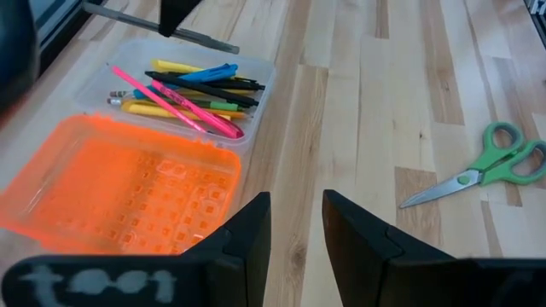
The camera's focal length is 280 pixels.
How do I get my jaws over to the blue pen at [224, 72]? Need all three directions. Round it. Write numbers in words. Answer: left by eight centimetres, up by four centimetres, forward by twenty-seven centimetres
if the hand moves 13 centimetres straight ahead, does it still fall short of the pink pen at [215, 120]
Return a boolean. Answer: true
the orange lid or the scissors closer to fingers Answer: the orange lid
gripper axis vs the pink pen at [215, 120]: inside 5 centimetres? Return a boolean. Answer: false
